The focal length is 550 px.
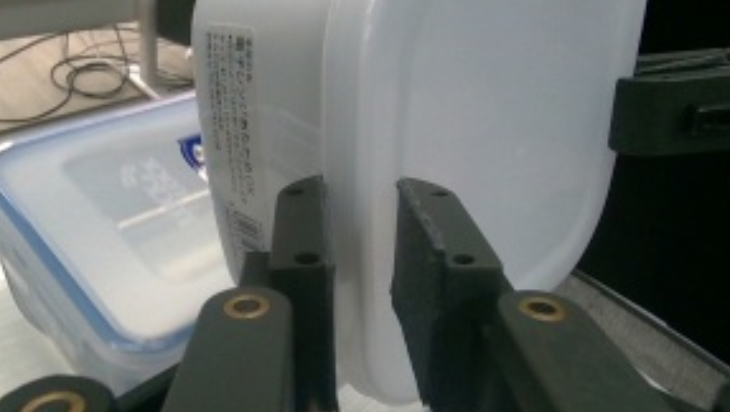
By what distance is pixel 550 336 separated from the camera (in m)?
0.071

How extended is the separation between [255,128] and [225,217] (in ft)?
0.122

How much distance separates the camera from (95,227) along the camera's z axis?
0.184 m

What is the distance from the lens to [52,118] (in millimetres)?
1684

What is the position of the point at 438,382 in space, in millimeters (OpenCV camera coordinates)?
(12, 28, 88)

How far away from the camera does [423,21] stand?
124mm

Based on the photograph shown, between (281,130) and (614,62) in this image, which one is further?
(614,62)

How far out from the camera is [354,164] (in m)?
0.117

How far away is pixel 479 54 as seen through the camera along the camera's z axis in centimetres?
15.7

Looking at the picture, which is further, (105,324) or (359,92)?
(105,324)

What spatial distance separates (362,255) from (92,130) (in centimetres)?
15.3

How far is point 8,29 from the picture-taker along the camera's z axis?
1464 millimetres

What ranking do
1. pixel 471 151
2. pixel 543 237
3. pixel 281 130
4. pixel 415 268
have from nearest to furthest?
pixel 415 268 < pixel 281 130 < pixel 471 151 < pixel 543 237

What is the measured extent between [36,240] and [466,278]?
154 mm

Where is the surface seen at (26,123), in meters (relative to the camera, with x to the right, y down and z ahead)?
(-1.042, -0.256, 1.639)

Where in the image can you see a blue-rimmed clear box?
(92, 232)

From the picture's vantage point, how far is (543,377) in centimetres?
6.3
